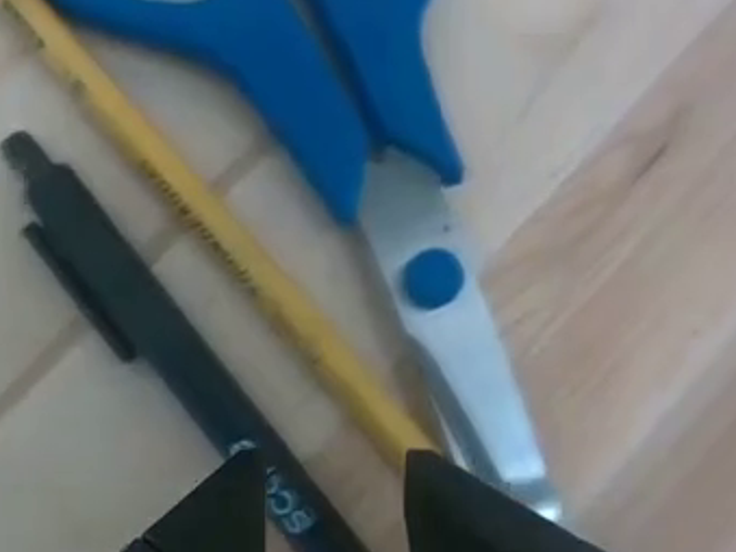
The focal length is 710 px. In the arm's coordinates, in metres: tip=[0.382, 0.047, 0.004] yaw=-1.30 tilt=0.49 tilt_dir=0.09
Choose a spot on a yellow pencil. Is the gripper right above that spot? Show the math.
Yellow pencil: at (226, 255)
Spot straight below the gripper: (321, 474)
Gap right in the image ~ -0.017 m
Gap up in the image ~ 0.038 m
Image right, in the arm's axes = (cos(yaw), sin(yaw)) = (cos(-1.30), sin(-1.30)) = (0.267, -0.964)
Image up, in the arm's axes = (-sin(yaw), cos(yaw)) = (0.964, 0.267)
Move = gap right * image right + gap up * image up = -0.017 * (0.267, -0.964) + 0.038 * (0.964, 0.267) = (0.032, 0.027) m
New position = tip + move = (0.382, 0.047) + (0.032, 0.027) = (0.414, 0.074) m
Length of the move = sqrt(0.032**2 + 0.027**2) = 0.042 m
Lined up (within 0.02 m)? 0.042 >= 0.02, so no
